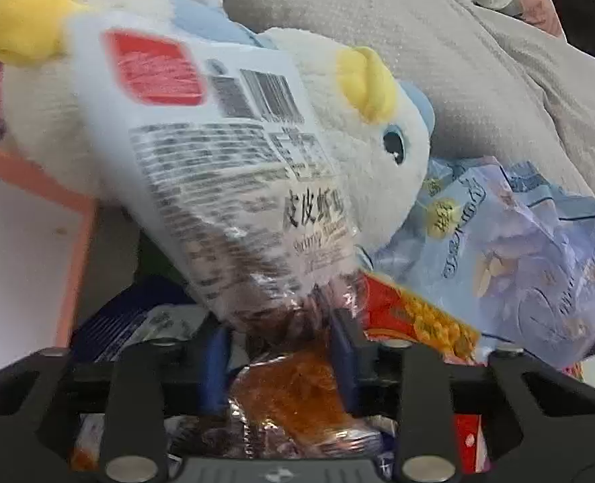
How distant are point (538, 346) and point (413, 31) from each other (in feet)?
0.911

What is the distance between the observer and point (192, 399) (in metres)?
0.093

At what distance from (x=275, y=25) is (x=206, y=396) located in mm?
285

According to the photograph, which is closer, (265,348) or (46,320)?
(265,348)

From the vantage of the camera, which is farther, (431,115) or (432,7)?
(432,7)

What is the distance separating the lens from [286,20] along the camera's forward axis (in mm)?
318

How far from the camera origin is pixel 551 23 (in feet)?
2.585

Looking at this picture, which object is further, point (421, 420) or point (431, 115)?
point (431, 115)

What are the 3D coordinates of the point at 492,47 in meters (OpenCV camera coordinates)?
(0.256, -0.248, 0.586)

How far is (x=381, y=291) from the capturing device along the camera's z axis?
237 millimetres

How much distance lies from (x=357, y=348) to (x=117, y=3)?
0.542 ft

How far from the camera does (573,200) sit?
354mm

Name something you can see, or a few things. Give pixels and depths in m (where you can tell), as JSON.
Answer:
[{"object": "tissue pack", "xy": [538, 279], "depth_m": 0.328}, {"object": "plush toy", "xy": [350, 131], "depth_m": 0.231}, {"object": "clear shrimp-snack bag", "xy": [229, 185]}]

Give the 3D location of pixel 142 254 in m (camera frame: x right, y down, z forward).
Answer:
(-0.075, 0.007, 0.238)

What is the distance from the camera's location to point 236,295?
0.132 metres

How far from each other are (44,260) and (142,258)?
0.166 ft

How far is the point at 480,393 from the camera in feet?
0.307

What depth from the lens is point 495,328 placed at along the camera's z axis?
1.151ft
